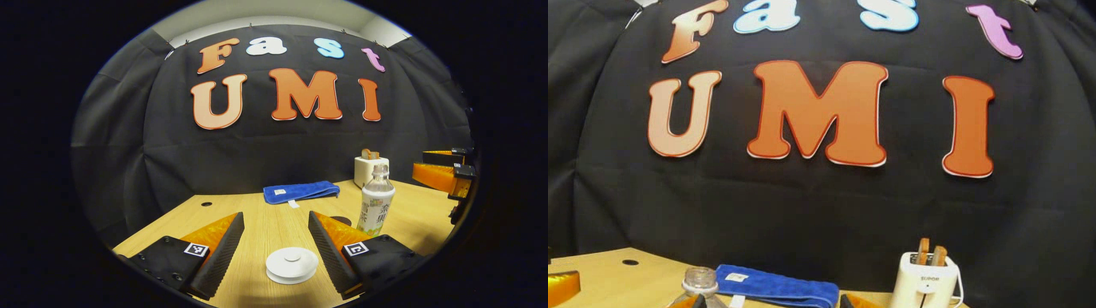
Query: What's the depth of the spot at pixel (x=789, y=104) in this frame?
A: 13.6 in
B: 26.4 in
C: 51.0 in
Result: B
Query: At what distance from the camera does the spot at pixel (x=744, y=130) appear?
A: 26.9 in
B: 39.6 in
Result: A
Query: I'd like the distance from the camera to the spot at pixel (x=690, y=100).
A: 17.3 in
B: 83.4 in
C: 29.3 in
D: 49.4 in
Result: C
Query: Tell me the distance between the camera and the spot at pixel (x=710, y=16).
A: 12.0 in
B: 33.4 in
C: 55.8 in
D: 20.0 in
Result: B
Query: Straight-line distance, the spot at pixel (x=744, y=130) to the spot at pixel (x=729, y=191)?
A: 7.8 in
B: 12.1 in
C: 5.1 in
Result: A
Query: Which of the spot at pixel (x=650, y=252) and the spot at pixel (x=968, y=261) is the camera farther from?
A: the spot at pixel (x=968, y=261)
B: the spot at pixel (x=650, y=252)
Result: B
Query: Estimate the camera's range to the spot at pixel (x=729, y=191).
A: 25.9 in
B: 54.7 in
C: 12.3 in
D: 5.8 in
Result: A
